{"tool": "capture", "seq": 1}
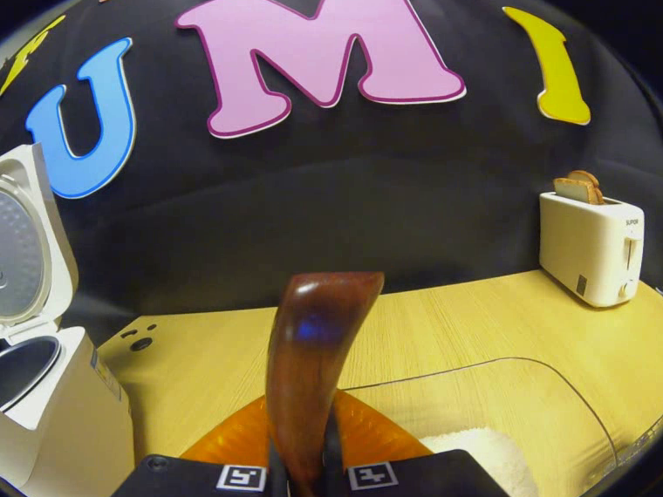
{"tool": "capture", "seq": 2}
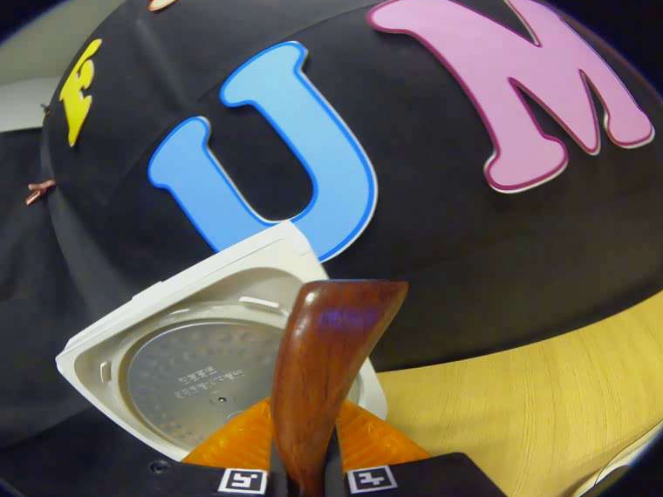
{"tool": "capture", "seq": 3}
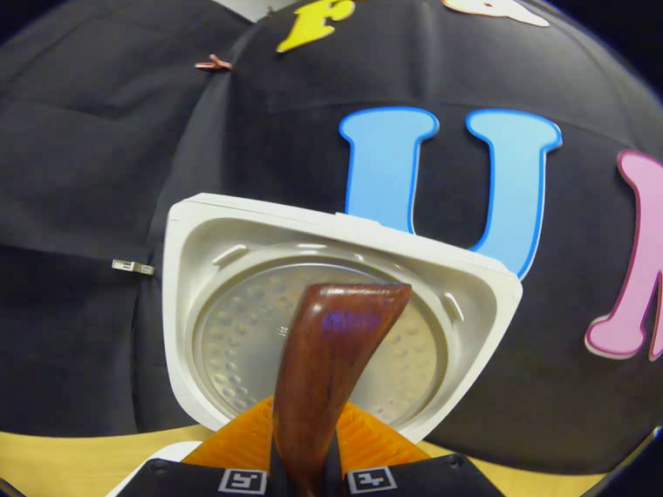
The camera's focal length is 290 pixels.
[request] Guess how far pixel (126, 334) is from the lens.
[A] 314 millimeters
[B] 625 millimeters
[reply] B
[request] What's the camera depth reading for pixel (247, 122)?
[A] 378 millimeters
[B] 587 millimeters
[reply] B
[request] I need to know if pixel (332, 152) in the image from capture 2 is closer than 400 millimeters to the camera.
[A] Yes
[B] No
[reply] A
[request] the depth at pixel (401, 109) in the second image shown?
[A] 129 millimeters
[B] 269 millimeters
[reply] B
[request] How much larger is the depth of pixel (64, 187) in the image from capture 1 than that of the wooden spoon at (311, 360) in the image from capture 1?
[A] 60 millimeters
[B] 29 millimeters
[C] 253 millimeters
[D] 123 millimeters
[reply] C
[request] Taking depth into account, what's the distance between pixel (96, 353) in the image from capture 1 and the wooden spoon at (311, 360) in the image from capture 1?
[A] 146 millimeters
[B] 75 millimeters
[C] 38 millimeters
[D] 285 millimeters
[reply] D
